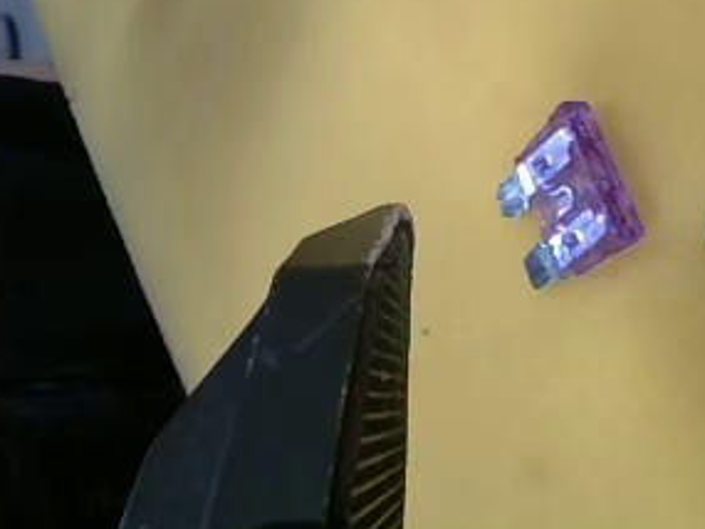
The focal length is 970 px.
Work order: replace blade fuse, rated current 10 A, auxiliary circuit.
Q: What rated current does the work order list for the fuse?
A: 10 A
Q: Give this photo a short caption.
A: Gripper near a small blade fuse
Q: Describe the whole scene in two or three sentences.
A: A dark gripper finger with a ridged inner face reaches in from the bottom over a plain yellowish surface. A small translucent purple blade fuse with two metal prongs lies on the surface to the right. A very dark area fills the left side beyond the surface's edge.
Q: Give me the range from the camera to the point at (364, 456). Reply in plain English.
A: Seen from the camera, the point at (364, 456) lies at a depth of 6.9 cm.
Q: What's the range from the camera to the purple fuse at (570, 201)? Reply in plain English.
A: The range from the camera to the purple fuse at (570, 201) is 11.0 cm.
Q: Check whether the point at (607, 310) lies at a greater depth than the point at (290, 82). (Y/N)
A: N.
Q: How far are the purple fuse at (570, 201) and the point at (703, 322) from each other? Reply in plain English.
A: distance from the purple fuse at (570, 201) to the point at (703, 322) is roughly 2.0 cm
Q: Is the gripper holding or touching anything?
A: No object can be seen held by or touching the visible part of the gripper.
